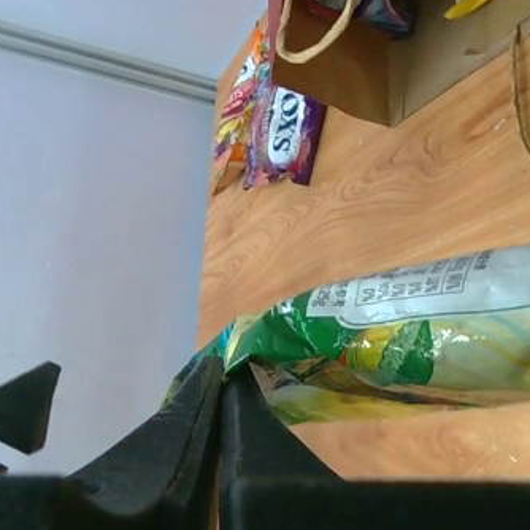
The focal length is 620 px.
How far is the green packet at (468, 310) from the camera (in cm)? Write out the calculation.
Actual size ≈ 2.8 cm
Endpoints: (461, 258), (483, 405)
Apparent size = √((483 - 461)² + (405 - 258)²) = 149 px
Distance = focal length · actual size / apparent size = 620 · 2.8 / 149 = 11.7 cm
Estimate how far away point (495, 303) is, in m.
0.108
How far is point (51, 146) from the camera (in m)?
0.905
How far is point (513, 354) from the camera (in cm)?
10.7
